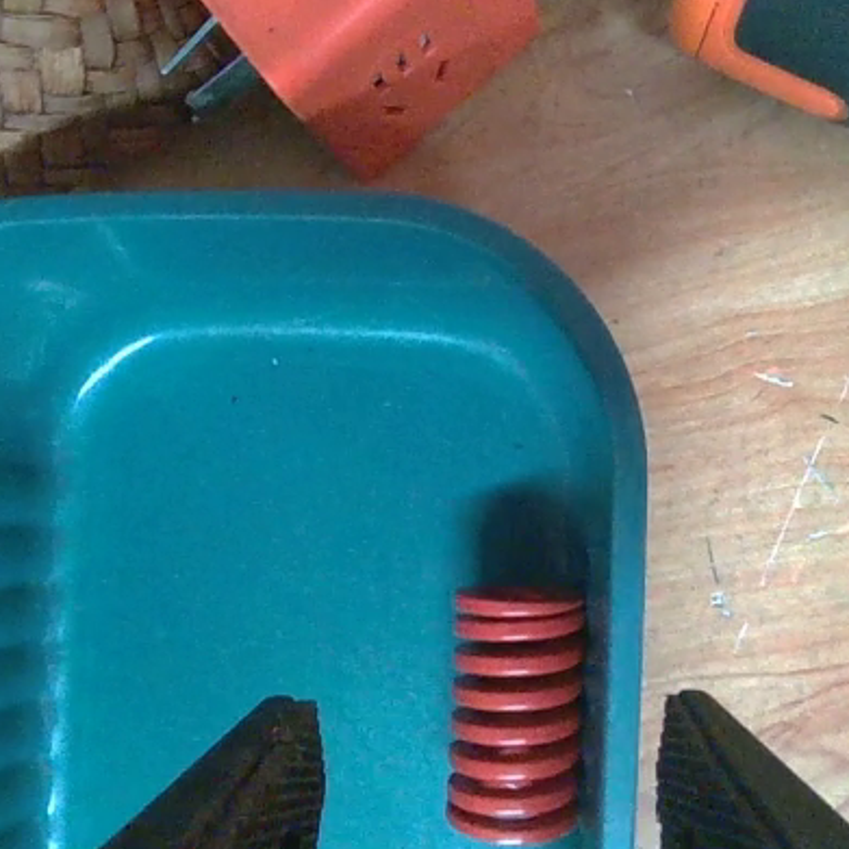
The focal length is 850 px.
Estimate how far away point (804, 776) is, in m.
0.197
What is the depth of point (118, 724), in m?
0.220
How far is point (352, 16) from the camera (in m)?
0.156
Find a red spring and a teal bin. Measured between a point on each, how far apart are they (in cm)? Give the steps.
Red spring: pixel (517, 719), depth ≈ 18.2 cm
Teal bin: pixel (159, 463), depth ≈ 21.9 cm
Offset across the image ≈ 10.7 cm
Depth offset = 21.9 - 18.2 = 3.7 cm
Straight-line distance = √(offset across the image² + depth offset²) = √(10.7² + 3.7²) = 11.3 cm
